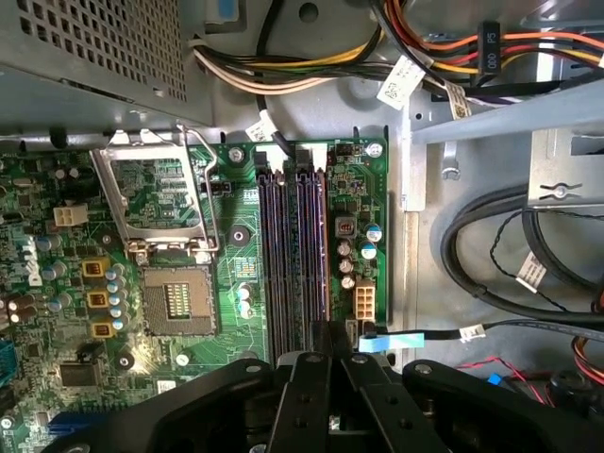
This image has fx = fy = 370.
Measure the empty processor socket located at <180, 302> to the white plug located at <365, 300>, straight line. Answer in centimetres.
10.5 cm.
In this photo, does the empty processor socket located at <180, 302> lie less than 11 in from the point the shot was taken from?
Yes.
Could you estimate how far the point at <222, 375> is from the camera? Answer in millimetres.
105 mm.
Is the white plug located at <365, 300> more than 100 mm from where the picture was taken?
Yes.
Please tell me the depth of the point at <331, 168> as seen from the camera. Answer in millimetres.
195 mm.
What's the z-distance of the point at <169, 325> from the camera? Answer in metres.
0.215 m.
